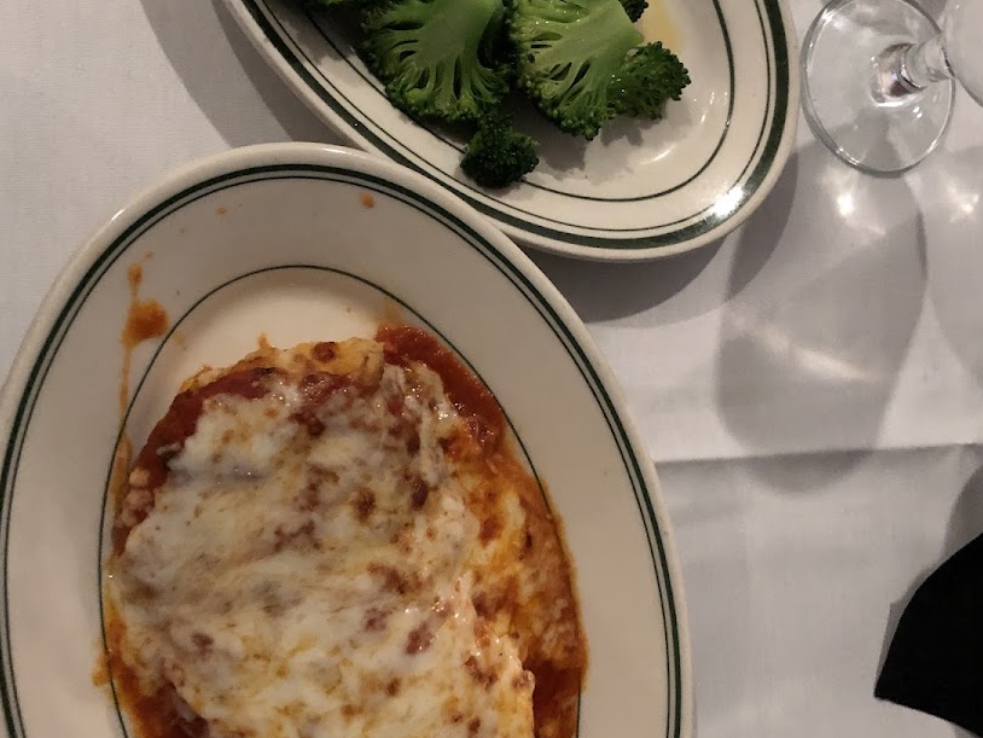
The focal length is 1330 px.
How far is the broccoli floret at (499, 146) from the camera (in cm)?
46.2
